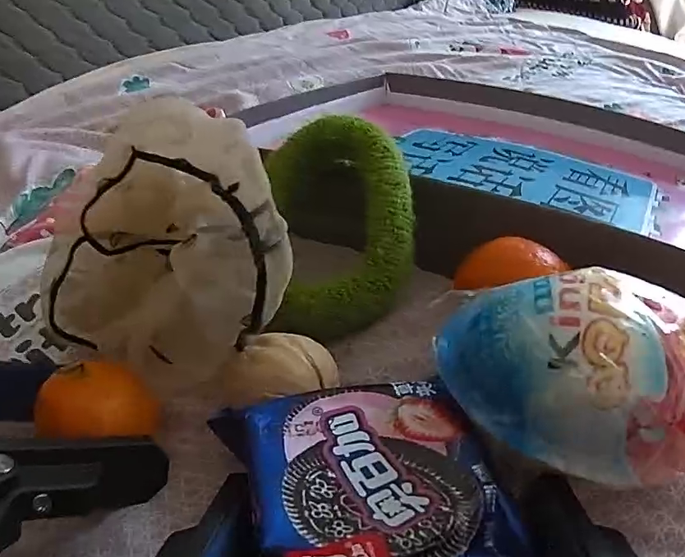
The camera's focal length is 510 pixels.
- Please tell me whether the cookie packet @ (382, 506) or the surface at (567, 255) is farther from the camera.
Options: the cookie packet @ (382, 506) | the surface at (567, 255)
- the surface at (567, 255)
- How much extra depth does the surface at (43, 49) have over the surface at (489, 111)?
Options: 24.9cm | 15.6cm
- 24.9cm
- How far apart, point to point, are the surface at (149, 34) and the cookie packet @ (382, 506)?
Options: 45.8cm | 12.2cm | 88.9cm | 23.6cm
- 88.9cm
